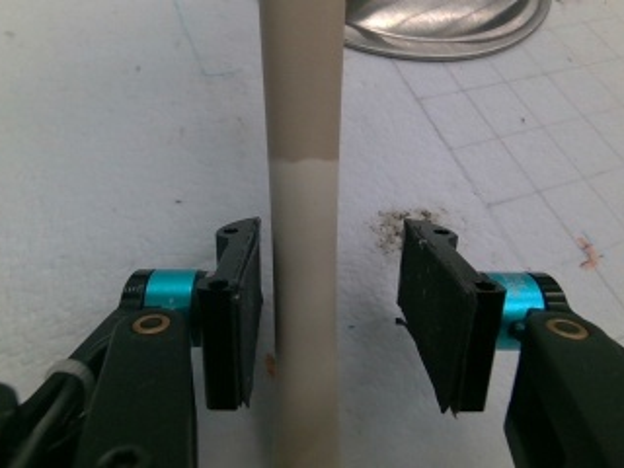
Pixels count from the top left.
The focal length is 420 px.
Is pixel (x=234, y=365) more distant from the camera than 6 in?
no

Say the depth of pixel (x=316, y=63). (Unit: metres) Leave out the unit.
0.08

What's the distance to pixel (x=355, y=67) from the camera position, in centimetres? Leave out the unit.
16

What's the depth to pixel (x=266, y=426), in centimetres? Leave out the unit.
9

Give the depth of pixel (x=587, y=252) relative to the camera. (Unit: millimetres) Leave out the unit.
131

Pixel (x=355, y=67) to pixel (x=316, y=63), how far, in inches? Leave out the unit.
3

